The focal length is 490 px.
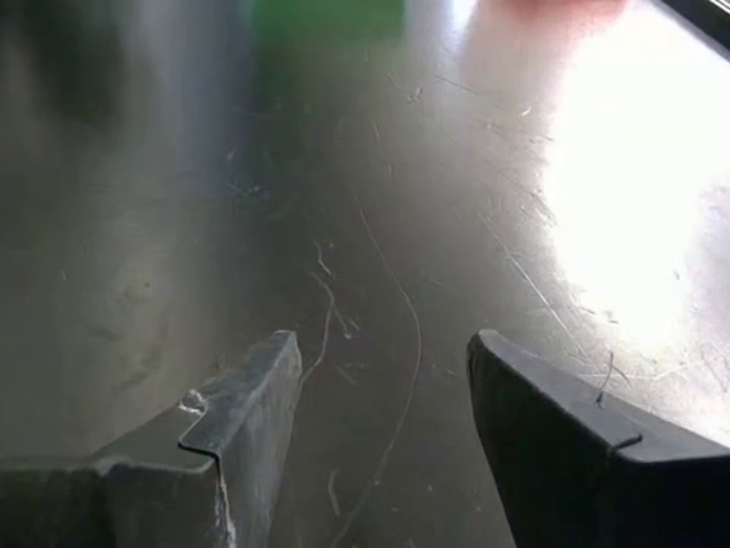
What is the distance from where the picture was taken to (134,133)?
228 mm

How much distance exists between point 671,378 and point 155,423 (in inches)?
8.11

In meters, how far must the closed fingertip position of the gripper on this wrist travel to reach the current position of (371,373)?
0.069

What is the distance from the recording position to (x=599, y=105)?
33.7cm

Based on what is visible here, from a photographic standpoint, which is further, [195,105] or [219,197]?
[195,105]

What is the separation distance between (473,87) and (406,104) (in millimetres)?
56

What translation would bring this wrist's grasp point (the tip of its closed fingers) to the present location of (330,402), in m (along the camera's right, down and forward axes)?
(-0.017, 0.024, 0.057)

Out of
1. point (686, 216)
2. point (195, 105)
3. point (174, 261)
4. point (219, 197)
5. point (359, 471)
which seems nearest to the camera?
point (359, 471)

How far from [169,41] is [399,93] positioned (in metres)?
0.136

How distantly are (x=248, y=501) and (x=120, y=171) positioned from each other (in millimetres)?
184

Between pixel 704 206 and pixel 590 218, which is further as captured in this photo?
pixel 704 206

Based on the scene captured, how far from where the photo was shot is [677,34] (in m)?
0.452

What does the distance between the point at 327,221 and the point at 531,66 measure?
0.740ft

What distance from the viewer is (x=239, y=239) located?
0.662 ft

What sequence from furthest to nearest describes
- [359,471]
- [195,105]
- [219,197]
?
[195,105] → [219,197] → [359,471]

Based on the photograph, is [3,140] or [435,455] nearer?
[435,455]

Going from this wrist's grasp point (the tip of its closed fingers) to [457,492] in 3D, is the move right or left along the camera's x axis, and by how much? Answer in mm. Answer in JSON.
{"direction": "right", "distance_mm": 23}

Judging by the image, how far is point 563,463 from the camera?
71 mm

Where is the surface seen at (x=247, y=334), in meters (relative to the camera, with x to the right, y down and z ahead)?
(-0.042, 0.021, 0.176)

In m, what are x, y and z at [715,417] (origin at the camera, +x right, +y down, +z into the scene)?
(0.135, 0.055, 0.196)

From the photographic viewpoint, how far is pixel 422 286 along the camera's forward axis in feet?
0.676

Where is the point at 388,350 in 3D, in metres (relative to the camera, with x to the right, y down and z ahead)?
(0.008, 0.028, 0.183)

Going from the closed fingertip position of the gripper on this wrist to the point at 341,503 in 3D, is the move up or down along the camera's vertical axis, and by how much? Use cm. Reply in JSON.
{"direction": "down", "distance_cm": 4.9}

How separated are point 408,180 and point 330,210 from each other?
0.155 feet

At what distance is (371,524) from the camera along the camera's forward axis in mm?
146

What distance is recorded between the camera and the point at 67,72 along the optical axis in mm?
246

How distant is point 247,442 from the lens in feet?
0.224
